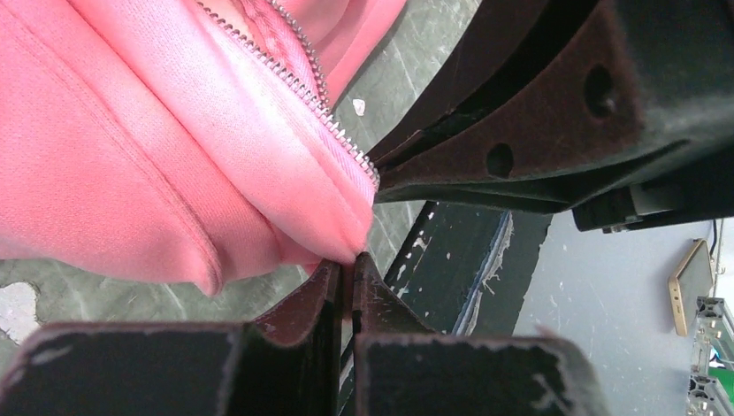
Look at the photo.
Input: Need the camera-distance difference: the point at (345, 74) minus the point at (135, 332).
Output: 17.5 cm
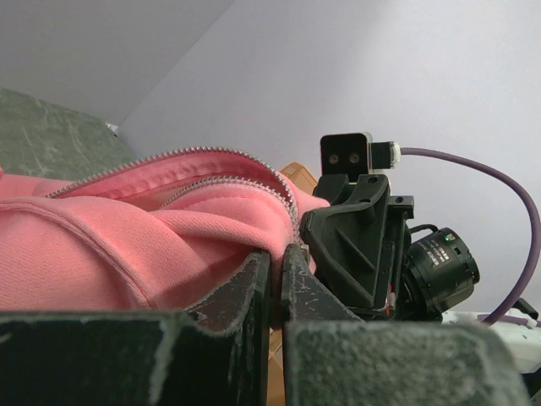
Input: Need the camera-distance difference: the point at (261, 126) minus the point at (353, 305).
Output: 60.6 cm
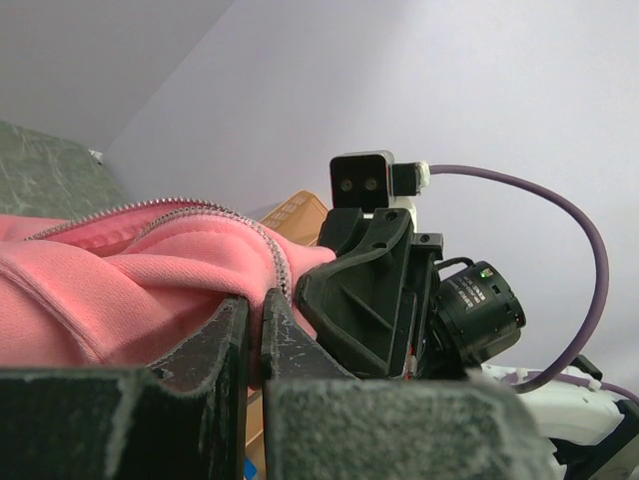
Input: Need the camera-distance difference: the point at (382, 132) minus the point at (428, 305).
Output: 45.6 cm
